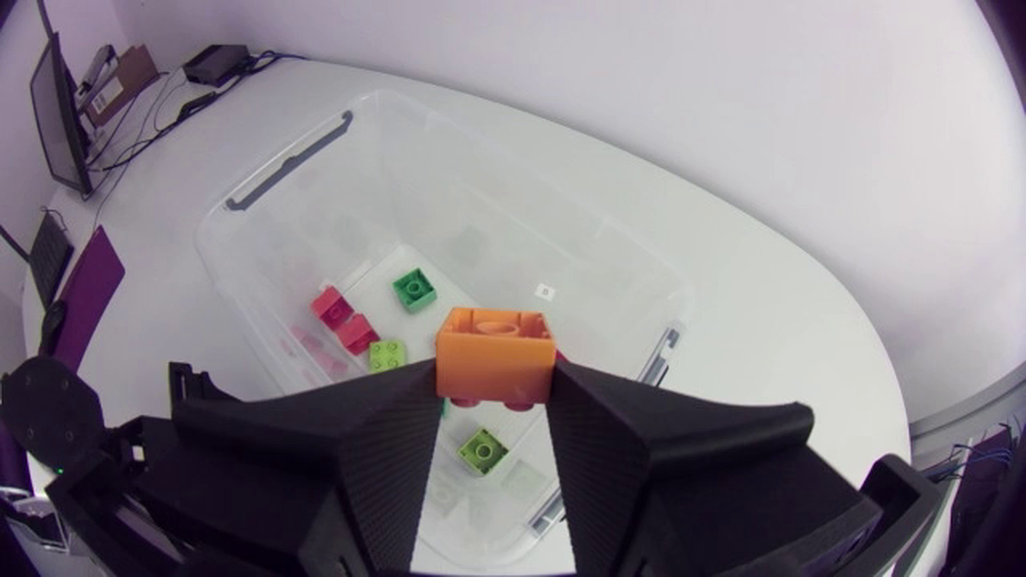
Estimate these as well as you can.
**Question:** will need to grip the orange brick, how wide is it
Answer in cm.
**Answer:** ~3.0 centimetres

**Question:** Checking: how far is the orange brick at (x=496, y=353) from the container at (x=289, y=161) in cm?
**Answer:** ~23.3 centimetres

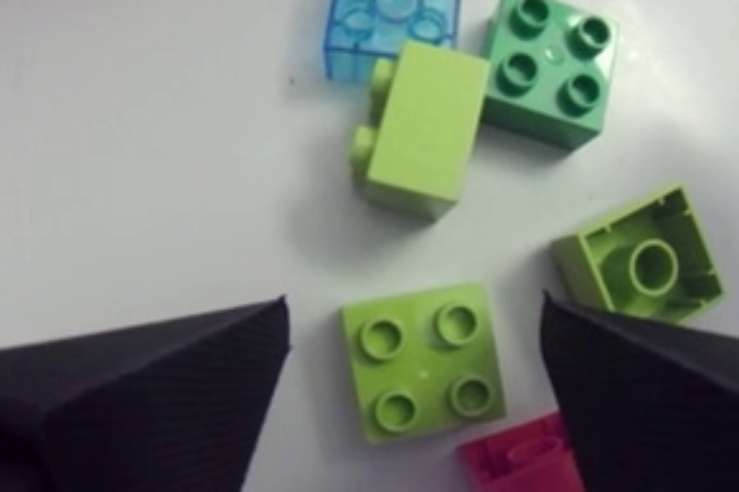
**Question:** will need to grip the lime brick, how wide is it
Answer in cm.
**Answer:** ~3.2 centimetres

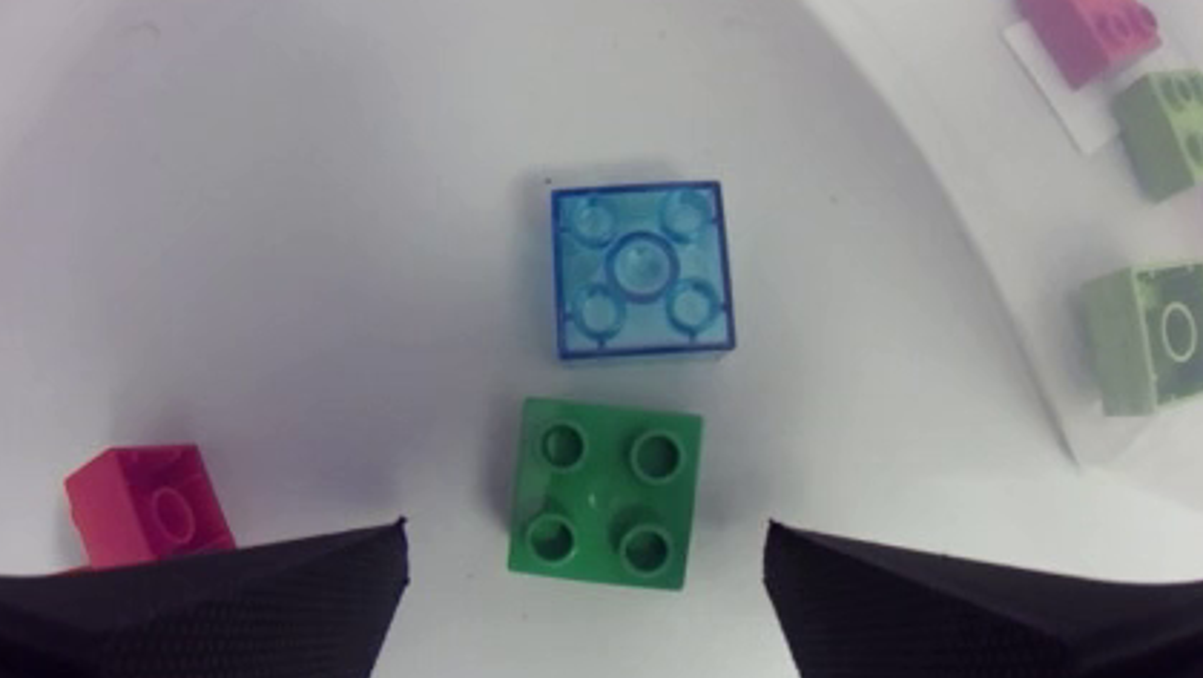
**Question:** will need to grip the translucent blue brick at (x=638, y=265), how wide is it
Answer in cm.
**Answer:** ~3.1 centimetres

